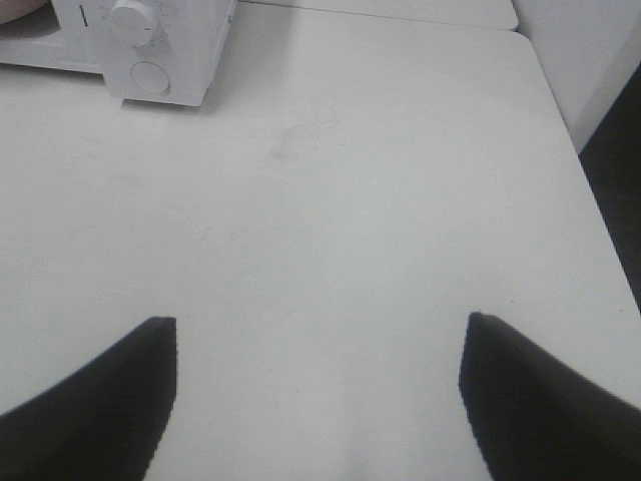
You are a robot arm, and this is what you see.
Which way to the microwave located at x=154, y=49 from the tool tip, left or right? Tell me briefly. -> Measured against the claw, the microwave lies left.
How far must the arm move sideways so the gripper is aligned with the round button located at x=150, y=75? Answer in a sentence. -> With respect to the gripper tips, the lateral displacement of the round button located at x=150, y=75 is 154mm to the left.
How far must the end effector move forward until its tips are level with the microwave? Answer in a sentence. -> In the gripper's forward direction, the gap from the tips to the microwave measures 386mm.
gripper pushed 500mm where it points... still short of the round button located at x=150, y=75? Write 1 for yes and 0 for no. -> 0
